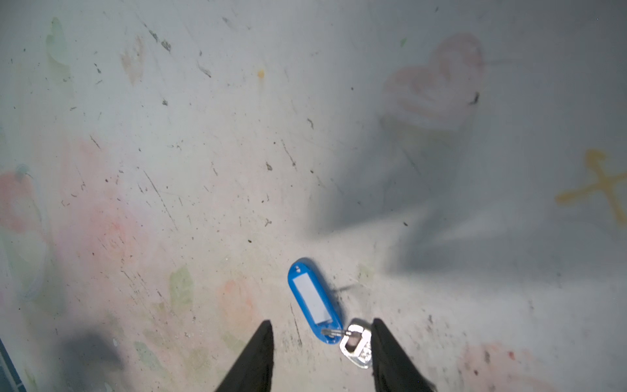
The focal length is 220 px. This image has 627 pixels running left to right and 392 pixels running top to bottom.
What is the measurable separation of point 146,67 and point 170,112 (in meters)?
0.033

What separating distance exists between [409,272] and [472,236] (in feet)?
0.103

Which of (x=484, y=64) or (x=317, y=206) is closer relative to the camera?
(x=484, y=64)

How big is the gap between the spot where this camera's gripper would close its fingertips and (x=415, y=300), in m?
0.052

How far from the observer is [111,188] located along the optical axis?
0.655ft

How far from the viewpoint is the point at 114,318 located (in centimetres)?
25.0

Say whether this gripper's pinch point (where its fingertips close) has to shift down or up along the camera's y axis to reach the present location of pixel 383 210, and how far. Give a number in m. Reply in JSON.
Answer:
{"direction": "up", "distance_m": 0.048}

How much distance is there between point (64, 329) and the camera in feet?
1.059

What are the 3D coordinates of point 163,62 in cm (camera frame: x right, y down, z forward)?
(-10.3, -8.8, 14.6)

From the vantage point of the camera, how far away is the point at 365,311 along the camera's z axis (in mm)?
123

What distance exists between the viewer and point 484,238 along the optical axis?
0.094 meters

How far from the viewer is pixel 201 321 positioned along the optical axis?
185mm

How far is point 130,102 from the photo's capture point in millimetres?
166

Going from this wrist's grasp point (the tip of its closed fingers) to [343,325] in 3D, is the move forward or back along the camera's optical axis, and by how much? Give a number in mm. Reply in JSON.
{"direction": "forward", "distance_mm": 36}

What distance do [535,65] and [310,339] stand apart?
0.540ft

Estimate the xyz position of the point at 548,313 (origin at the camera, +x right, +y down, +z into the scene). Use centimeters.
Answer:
(9.4, 4.1, 9.0)

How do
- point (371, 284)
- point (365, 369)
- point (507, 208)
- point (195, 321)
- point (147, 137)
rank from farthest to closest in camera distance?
1. point (195, 321)
2. point (147, 137)
3. point (371, 284)
4. point (507, 208)
5. point (365, 369)

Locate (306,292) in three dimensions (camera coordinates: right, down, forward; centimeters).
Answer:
(-0.8, 4.9, 13.3)

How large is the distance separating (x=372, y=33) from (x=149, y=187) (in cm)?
18.8

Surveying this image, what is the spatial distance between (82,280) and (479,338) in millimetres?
395

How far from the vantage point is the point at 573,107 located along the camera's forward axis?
7.6 centimetres

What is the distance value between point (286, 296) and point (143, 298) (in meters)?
0.171

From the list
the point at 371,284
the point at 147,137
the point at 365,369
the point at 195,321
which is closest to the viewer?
the point at 365,369

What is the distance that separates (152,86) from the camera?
0.154 meters

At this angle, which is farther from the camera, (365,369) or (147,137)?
(147,137)

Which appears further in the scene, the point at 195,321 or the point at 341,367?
the point at 195,321

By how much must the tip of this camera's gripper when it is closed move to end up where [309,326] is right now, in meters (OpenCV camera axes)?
(-0.005, 0.022, 0.047)
